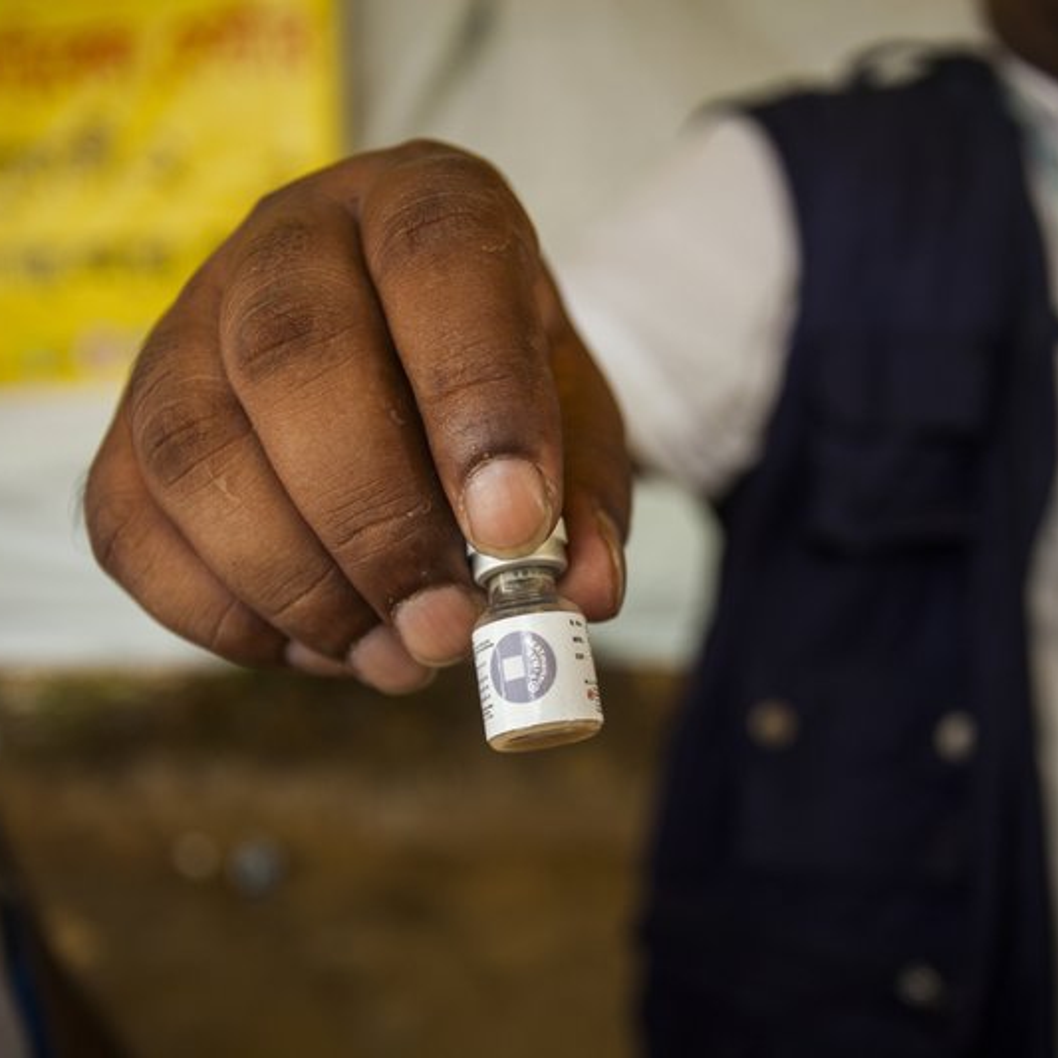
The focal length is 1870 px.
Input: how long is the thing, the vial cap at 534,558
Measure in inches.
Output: Approximately 0.6 inches
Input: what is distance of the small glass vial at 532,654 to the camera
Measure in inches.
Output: Approximately 10.0 inches
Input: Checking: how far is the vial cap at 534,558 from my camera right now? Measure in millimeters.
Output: Approximately 258 millimeters
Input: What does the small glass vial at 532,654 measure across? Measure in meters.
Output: Approximately 0.016 meters
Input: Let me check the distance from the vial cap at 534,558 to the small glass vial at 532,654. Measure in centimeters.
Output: Approximately 1.3 centimeters
